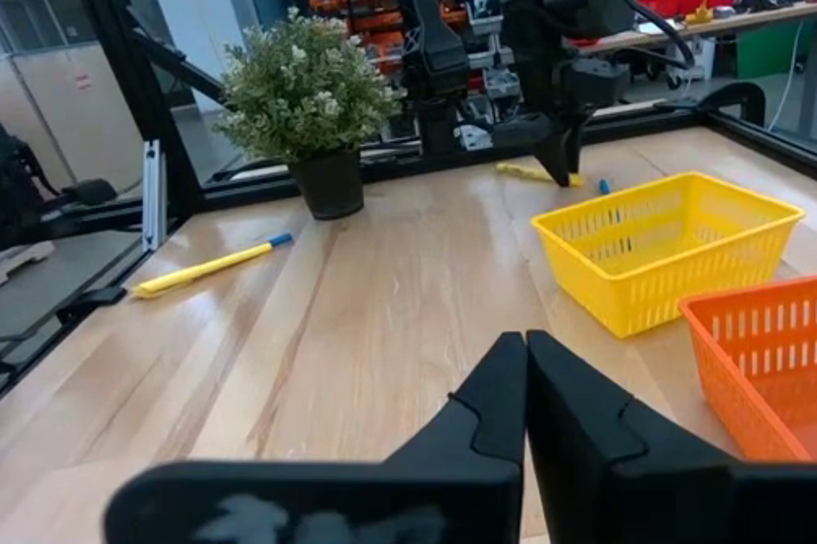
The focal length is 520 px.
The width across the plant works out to 16.7 centimetres.
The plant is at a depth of 52.9 centimetres.
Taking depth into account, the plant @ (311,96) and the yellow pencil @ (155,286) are 24.2 centimetres apart.
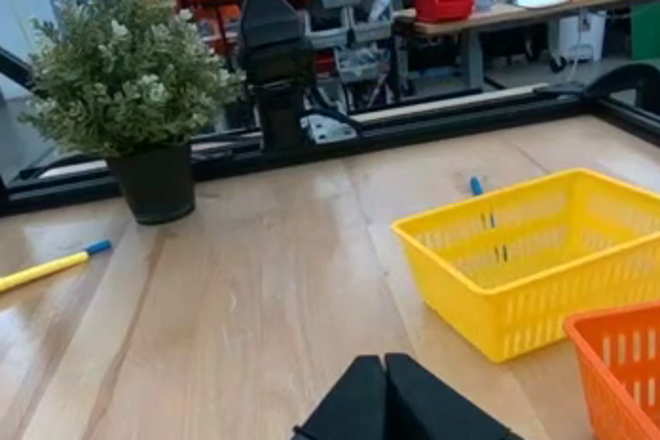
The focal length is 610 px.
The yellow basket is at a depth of 43.5 centimetres.
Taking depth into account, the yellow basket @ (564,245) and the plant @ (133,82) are 37.5 centimetres apart.
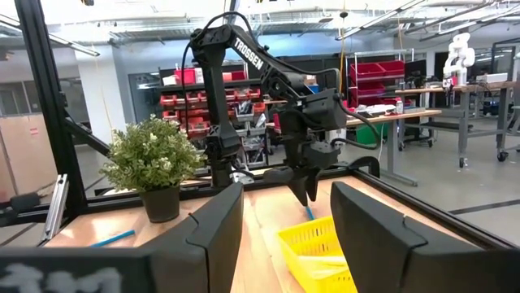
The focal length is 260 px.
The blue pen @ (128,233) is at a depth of 51.9 centimetres.
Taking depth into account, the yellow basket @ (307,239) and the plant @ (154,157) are 32.1 centimetres apart.
